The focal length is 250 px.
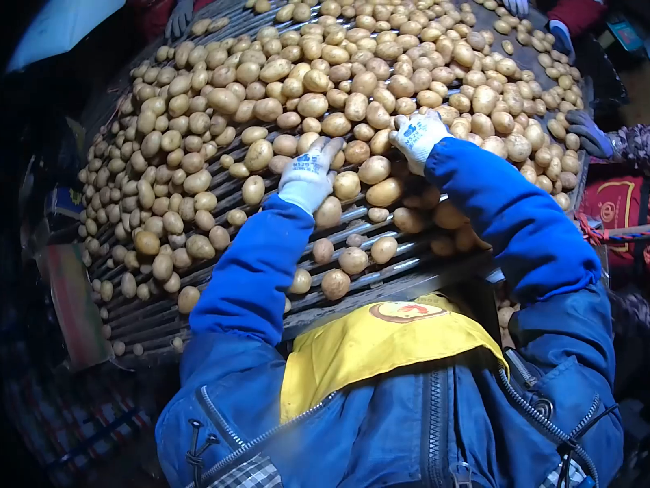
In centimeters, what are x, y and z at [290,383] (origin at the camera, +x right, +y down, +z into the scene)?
(-3.2, 12.1, 19.3)

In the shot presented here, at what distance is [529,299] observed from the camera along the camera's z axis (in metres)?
0.192

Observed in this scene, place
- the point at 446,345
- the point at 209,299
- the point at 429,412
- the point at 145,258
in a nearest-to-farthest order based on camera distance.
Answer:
the point at 429,412 → the point at 446,345 → the point at 209,299 → the point at 145,258

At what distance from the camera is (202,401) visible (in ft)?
0.481

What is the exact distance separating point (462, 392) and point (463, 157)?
259 mm

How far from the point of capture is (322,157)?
381mm

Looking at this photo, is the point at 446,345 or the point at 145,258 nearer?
the point at 446,345

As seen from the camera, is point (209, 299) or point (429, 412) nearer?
point (429, 412)

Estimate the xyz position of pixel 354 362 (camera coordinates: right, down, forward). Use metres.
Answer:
(0.020, 0.084, 0.163)

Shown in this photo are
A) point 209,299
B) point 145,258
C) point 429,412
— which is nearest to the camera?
point 429,412

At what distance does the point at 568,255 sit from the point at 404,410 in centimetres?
21.1

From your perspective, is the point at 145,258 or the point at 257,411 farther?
the point at 145,258

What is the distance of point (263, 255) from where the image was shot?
12.42 inches

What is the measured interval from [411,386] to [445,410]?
3.0cm

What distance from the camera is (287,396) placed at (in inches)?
6.97

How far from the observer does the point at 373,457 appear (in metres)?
0.101

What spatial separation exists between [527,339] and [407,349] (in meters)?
0.139

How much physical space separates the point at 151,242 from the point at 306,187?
1.267 ft

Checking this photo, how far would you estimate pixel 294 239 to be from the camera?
0.348m

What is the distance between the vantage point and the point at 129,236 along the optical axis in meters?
0.545

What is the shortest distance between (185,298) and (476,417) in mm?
548

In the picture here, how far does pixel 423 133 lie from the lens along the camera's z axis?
0.327 m

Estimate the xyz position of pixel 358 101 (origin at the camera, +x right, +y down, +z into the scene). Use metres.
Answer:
(0.057, -0.261, 0.404)
